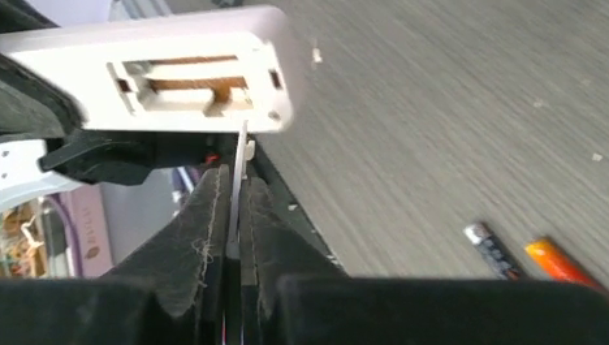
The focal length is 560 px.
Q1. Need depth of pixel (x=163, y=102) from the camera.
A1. around 0.186 m

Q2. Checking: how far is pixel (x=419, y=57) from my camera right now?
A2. around 0.321 m

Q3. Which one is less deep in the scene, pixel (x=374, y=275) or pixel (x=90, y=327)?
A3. pixel (x=90, y=327)

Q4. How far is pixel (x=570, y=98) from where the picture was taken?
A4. around 0.258 m

